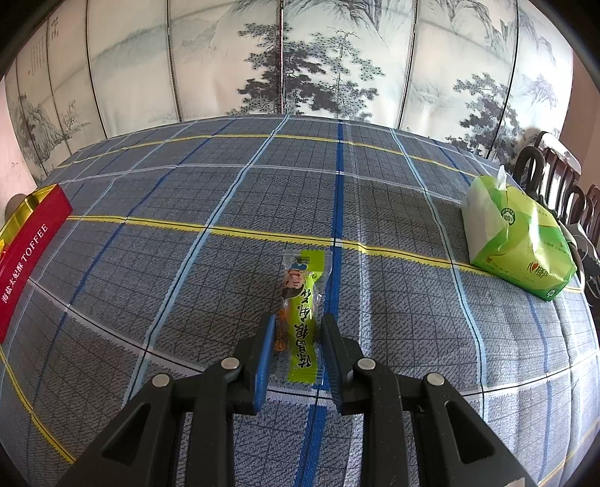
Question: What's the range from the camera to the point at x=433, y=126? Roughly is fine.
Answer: around 74 cm

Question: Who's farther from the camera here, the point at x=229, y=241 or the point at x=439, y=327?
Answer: the point at x=229, y=241

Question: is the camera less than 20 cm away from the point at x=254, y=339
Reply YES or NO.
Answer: YES

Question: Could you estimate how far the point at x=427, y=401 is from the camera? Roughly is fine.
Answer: around 6 cm

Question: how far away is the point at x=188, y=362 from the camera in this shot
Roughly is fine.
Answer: around 11 cm

